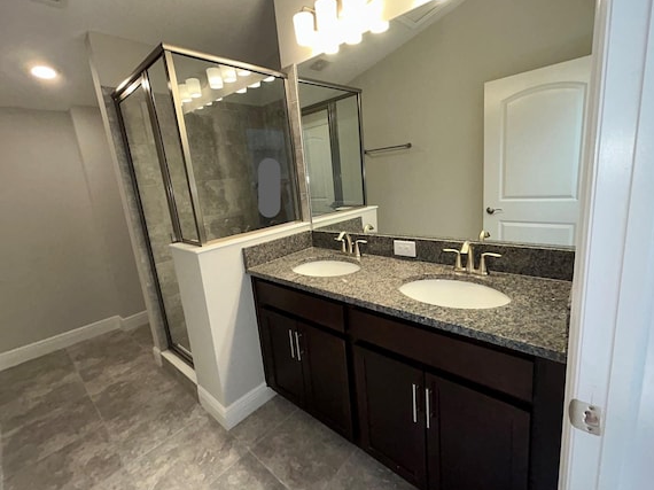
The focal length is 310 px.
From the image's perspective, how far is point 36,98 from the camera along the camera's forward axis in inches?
94.2

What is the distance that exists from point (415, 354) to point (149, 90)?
76.4 inches

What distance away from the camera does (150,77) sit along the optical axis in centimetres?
169

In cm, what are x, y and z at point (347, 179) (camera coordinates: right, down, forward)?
(12, -40, 186)

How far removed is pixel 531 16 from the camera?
3.57ft

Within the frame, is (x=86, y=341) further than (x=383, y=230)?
Yes

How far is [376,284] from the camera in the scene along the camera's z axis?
1.34 metres

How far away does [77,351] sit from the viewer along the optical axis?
281 cm

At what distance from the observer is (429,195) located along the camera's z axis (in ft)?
4.91

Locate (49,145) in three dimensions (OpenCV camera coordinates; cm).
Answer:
(-241, -87, 268)

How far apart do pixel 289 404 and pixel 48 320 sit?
8.11ft

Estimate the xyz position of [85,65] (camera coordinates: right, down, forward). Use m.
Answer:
(-1.69, -1.26, 2.14)

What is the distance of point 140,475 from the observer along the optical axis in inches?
61.4

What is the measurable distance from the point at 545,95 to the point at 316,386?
5.21 feet

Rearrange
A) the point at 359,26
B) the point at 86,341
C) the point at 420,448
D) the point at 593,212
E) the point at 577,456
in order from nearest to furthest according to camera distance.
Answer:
the point at 593,212 → the point at 577,456 → the point at 420,448 → the point at 359,26 → the point at 86,341

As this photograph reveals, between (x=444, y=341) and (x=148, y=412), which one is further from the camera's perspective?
(x=148, y=412)

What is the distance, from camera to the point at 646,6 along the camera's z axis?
33cm

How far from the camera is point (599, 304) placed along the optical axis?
1.43 ft

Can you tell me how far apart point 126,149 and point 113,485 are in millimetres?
1953

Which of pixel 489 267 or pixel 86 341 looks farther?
pixel 86 341

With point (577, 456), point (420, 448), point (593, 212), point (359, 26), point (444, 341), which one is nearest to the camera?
point (593, 212)

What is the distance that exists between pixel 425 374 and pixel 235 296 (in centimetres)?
108

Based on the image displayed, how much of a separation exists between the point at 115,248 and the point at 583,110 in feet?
11.6
